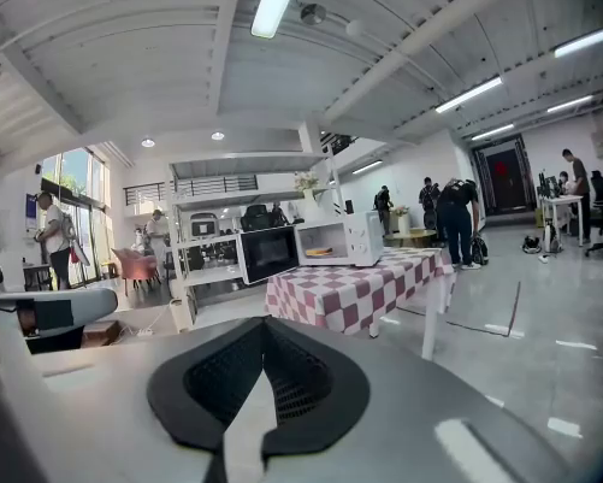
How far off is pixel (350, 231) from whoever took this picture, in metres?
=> 0.86 m
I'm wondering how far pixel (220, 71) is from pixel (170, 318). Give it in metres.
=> 2.92 m
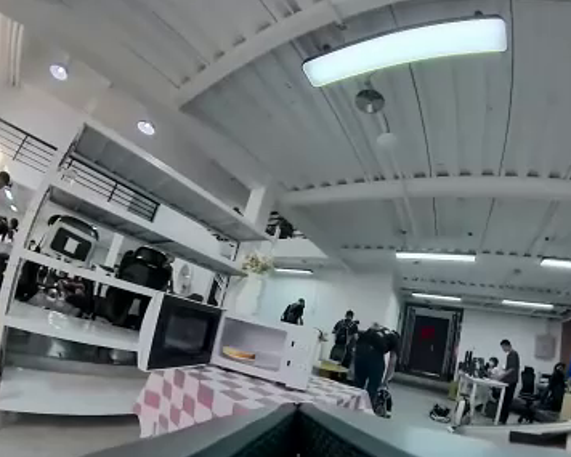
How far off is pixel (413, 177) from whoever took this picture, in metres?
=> 2.65 m
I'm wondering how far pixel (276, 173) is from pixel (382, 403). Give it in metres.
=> 3.55 m
